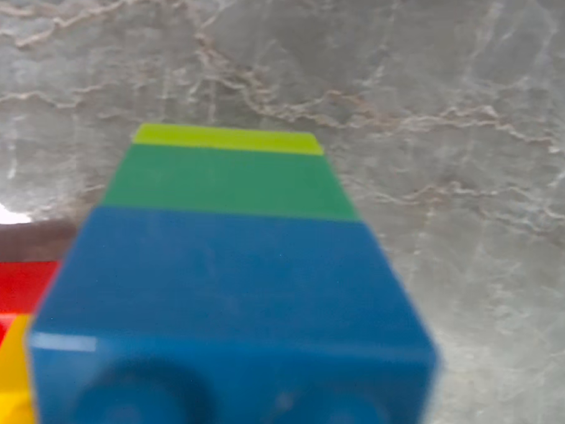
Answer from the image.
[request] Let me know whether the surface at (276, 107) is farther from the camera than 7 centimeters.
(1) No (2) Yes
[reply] (2)
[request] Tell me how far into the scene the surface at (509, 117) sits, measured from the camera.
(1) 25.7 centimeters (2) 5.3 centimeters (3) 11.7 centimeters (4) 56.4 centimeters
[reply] (3)
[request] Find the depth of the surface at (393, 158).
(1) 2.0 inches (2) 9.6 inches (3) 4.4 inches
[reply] (3)
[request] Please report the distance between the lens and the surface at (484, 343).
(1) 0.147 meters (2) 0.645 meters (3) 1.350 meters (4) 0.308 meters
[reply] (1)
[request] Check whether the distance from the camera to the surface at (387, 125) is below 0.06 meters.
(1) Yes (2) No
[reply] (2)
